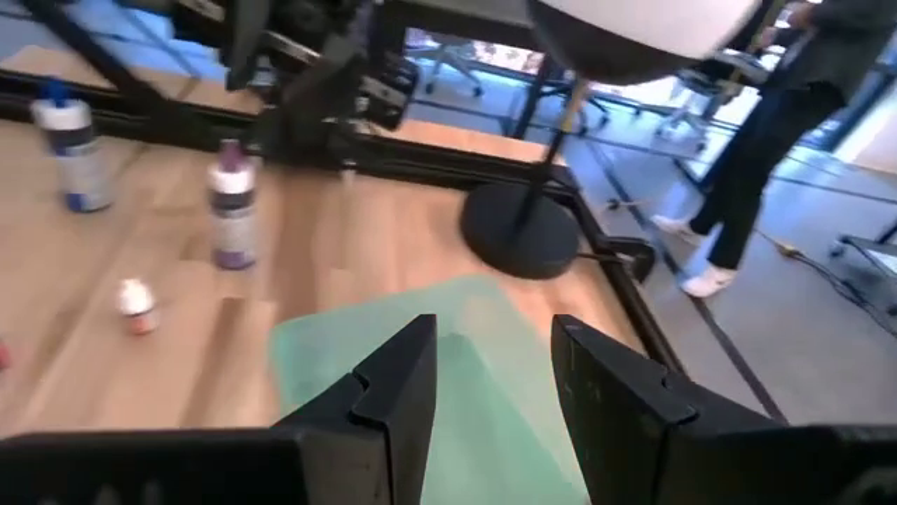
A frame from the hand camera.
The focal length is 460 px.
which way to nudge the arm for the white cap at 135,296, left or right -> left
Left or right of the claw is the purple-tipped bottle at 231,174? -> left
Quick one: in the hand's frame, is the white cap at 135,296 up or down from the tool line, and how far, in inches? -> down: 3.2 inches
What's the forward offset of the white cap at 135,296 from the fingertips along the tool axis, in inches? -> ~7.4 inches
